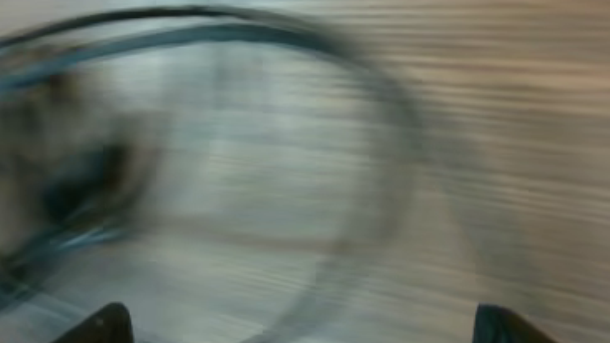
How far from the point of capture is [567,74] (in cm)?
14.0

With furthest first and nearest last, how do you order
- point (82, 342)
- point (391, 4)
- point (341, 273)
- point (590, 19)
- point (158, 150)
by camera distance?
point (158, 150), point (341, 273), point (391, 4), point (590, 19), point (82, 342)

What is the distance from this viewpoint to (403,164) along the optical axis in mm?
164

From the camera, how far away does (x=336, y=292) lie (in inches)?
7.15

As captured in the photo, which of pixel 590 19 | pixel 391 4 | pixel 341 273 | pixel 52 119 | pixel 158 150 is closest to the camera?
pixel 590 19

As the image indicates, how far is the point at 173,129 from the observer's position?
20.1cm

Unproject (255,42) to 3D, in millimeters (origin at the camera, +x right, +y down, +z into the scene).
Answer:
(-17, -44, 180)

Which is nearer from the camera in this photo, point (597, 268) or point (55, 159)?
point (597, 268)

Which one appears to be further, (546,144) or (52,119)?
(52,119)

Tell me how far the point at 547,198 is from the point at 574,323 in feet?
0.12

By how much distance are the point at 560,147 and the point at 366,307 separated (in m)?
0.08

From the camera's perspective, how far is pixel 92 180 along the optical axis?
0.23 metres

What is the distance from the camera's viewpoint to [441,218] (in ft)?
0.53

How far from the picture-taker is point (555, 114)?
0.14m

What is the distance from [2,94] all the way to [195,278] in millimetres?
126

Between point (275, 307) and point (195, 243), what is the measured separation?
3.9 cm

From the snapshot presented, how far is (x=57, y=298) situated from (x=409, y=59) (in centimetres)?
18.9

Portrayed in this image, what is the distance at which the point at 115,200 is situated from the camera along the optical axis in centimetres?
22.0

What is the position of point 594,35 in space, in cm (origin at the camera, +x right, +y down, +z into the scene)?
(7.5, -3.5, 13.6)

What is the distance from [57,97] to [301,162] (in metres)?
0.12

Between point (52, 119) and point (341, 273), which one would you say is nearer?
point (341, 273)

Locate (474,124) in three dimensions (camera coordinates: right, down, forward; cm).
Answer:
(4.9, -1.4, 15.3)

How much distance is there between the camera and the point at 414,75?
158 mm
